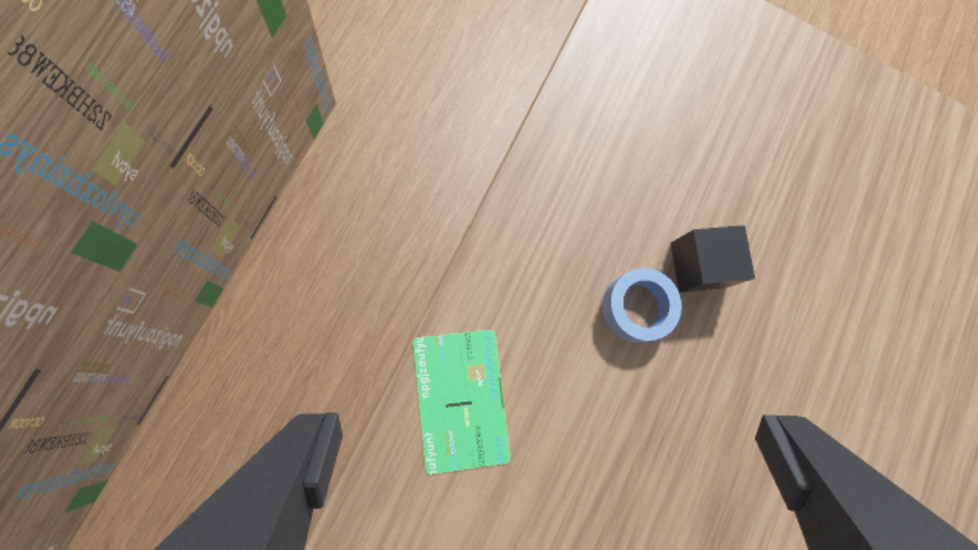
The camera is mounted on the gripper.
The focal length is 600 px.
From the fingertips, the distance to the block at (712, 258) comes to 0.31m.
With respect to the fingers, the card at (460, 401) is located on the left.
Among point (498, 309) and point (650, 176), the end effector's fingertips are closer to point (498, 309).
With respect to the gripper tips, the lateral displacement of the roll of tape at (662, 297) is 0.10m to the right.
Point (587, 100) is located 0.37m from the end effector's fingertips.
